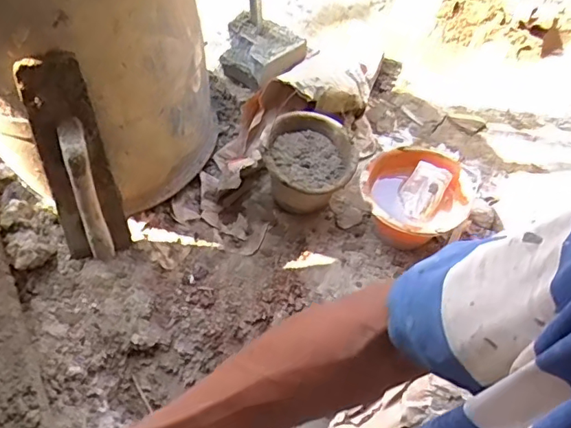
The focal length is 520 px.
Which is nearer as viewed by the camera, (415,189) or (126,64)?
(126,64)

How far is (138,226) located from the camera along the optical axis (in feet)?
4.102

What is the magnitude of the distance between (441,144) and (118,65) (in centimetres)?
89.1

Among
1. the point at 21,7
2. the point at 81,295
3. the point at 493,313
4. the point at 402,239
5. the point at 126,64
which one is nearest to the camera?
the point at 493,313

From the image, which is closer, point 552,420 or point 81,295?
point 552,420

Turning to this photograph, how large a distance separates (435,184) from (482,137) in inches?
17.13

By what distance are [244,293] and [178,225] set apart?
0.763 feet

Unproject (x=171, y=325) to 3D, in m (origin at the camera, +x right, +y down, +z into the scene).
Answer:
(-0.261, 0.257, 1.197)

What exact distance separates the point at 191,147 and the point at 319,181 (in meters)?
0.323

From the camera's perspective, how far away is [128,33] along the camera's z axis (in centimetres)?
95.4

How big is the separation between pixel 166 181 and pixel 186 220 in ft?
0.347

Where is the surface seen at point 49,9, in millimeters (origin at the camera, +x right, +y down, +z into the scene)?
(-384, -333, 863)

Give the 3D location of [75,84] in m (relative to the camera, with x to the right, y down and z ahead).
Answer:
(-0.376, -0.232, 0.947)

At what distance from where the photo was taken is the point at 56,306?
1121 mm

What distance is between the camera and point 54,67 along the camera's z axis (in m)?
0.911

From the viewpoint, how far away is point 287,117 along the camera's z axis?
1285 mm

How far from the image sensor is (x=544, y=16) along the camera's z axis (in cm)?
174.4

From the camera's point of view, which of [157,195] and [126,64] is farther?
[157,195]

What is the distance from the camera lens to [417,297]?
1.061ft

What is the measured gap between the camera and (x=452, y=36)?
1783 mm

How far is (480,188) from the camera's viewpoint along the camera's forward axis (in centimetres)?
134.9

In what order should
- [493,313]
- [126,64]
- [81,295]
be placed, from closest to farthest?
1. [493,313]
2. [126,64]
3. [81,295]

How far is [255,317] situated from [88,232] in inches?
16.45
